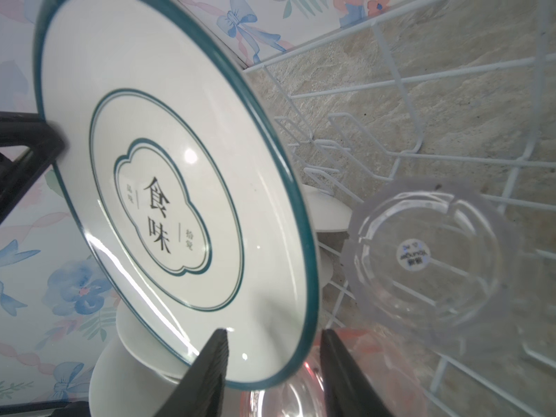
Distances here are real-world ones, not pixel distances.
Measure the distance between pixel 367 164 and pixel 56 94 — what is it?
26.3 centimetres

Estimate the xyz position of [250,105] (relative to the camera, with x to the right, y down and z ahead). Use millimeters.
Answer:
(-7, -25, 61)

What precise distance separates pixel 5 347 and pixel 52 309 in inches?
4.41

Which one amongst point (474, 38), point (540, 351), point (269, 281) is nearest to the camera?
point (269, 281)

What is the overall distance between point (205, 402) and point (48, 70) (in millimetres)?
161

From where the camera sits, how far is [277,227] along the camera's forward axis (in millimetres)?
72

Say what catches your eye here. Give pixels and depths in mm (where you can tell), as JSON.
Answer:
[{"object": "clear tumbler", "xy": [423, 260]}, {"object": "plate", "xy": [174, 180], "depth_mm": 105}]

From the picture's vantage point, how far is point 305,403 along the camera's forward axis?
11.4 centimetres

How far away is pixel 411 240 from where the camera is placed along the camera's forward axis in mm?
104

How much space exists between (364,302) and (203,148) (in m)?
0.095

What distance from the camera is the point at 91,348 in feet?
2.101

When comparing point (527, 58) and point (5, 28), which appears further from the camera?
point (5, 28)

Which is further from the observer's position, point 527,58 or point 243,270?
point 527,58

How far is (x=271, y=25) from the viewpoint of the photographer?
0.486 metres

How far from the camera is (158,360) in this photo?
0.506ft

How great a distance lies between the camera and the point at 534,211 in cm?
16.0

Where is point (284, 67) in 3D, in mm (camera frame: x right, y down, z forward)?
(12, -269, 476)

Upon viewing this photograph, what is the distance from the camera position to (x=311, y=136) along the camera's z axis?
346mm
